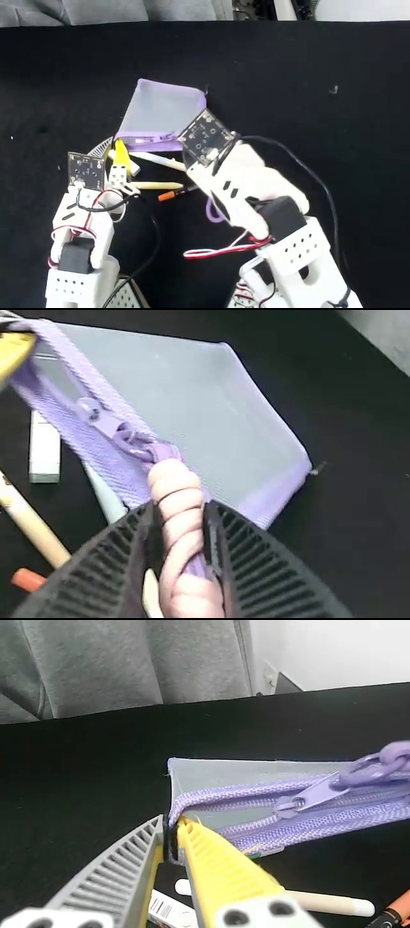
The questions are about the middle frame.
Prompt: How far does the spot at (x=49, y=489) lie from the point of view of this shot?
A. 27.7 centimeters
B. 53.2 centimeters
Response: A

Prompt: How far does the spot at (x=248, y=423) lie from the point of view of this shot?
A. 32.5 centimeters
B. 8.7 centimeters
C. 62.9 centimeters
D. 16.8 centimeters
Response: A

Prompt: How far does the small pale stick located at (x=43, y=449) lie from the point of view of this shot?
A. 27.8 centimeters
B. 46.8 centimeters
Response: A

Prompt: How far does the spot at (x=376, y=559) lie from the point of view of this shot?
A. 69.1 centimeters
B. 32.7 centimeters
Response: B

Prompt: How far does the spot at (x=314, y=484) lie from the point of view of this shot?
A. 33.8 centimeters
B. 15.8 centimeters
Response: A

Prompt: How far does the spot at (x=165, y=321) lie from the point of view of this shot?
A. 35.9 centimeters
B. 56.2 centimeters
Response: A

